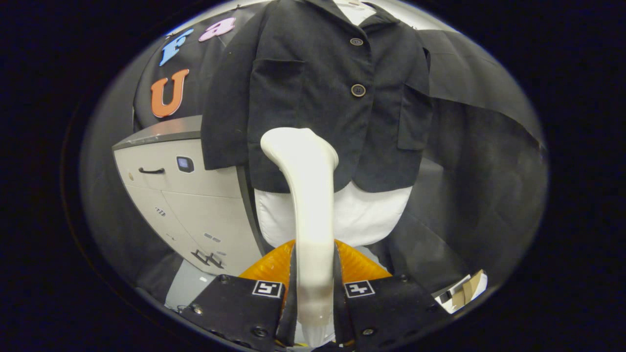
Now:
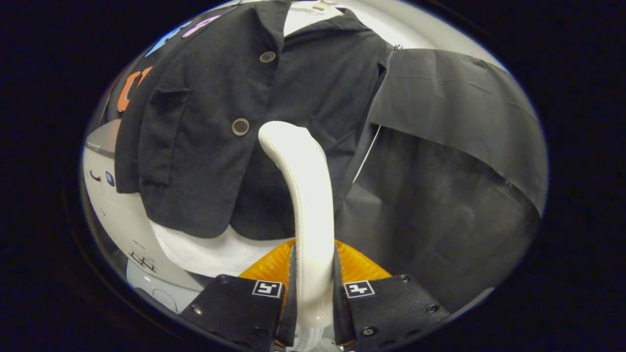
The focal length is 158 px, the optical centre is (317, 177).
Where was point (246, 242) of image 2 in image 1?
[361, 197]
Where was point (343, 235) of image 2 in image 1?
[411, 203]
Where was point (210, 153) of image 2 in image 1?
[337, 111]
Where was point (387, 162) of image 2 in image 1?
[442, 130]
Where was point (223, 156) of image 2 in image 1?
[349, 113]
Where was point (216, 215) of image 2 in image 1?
[342, 168]
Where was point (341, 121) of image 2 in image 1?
[420, 89]
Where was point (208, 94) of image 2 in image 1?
[320, 64]
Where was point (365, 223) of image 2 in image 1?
[431, 190]
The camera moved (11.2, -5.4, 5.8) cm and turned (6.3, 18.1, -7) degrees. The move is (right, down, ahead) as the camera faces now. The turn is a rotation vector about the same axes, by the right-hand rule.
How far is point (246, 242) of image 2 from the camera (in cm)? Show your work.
Match in image 1: (361, 197)
Lens distortion: too large to triangulate
Depth by eye ≈ 24.4 cm
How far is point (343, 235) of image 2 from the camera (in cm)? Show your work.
Match in image 1: (411, 203)
Lens distortion: too large to triangulate
Depth by eye ≈ 90.7 cm
